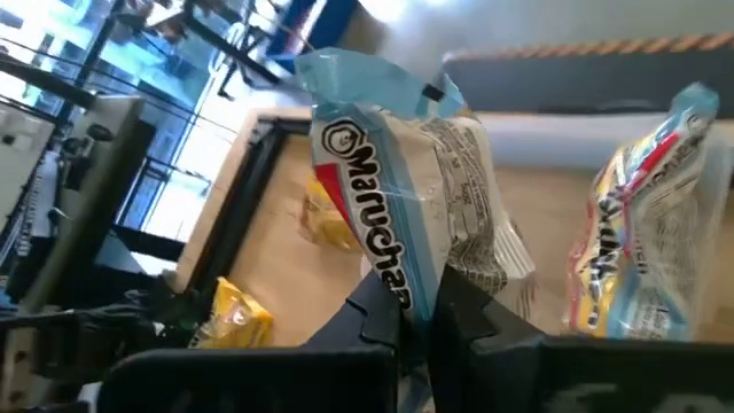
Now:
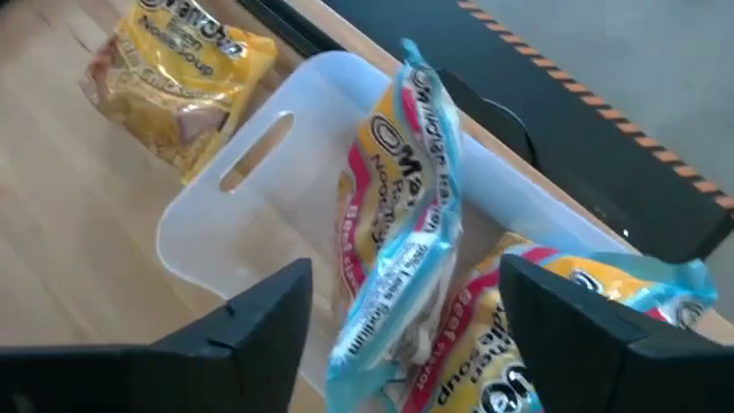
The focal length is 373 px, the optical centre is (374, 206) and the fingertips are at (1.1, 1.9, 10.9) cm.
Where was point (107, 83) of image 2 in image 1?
[311, 224]
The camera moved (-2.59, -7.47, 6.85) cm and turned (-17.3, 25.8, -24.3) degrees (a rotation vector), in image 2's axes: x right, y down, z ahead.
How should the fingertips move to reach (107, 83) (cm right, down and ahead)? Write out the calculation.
Same point in image 1: (311, 224)
Lens distortion: small
With the camera's turn undone = (311, 224) rotated by (17.3, -25.8, 24.3) degrees = (130, 24)
Shift in y = 24 - 83 = -59 px
Pixels from centre = 24 - 206 = -182 px
Depth = (focal length · move down - pixels from centre · move ahead) / shift = (373 · (-7.47) - (-182) · 6.85) / (-59) = (-2786.31 - (-1246.7)) / (-59) = -1539.61 / (-59) = 26.1 cm
Right of the camera ≈ -19.0 cm
Down from the camera ≈ -8.8 cm
From the fingertips = (right, down, depth) - fingertips = (-19.0, -8.8, 26.1) - (1.1, 1.9, 10.9) = (-20.1, -10.7, 15.2) cm
If I closed now, would that point be between the fingertips? no
